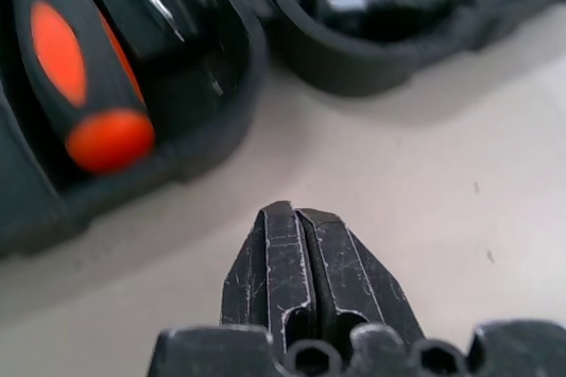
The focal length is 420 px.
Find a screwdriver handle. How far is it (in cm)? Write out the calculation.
Pixel: (79, 81)
Opposite edges: (28, 76), (112, 34)
Size in pixels = √((112 − 28)² + (76 − 34)²) = 94 px
Physical size ≈ 2.6 cm
Depth = focal length × physical size / size in pixels = 420 × 2.6 / 94 = 11.6 cm
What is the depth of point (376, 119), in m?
0.14
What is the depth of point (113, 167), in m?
0.11
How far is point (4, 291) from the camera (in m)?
0.12
